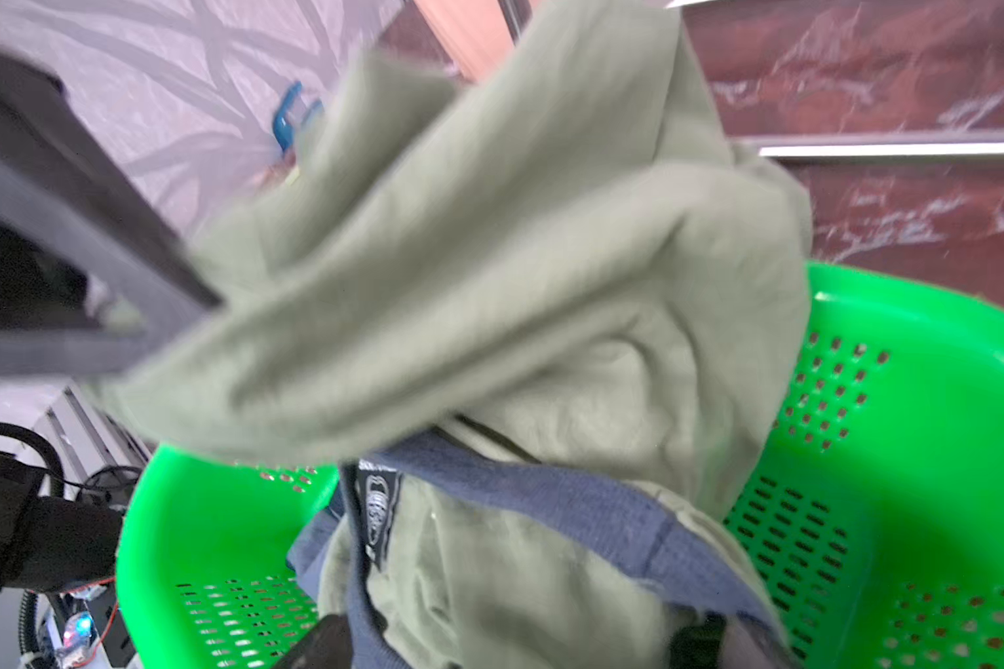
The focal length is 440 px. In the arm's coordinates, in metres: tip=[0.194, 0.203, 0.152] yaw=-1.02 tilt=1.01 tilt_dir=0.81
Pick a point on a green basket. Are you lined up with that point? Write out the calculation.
Green basket: at (951, 519)
Spot straight below the gripper: (647, 639)
Offset right in the image ≈ 0.114 m
Offset up in the image ≈ 0.034 m
Image right, in the arm's axes = (cos(yaw), sin(yaw)) = (cos(-1.02), sin(-1.02)) = (0.523, -0.852)
Image up, in the arm's axes = (-sin(yaw), cos(yaw)) = (0.852, 0.523)
Move = offset right × image right + offset up × image up = 0.114 × (0.523, -0.852) + 0.034 × (0.852, 0.523) = (0.089, -0.079) m
Goal = tip + move = (0.194, 0.203) + (0.089, -0.079) = (0.283, 0.124) m
Distance to move = √(0.089² + (-0.079)²) = 0.119 m
Lined up (within 0.02 m)? 0.119 ≥ 0.02, so no
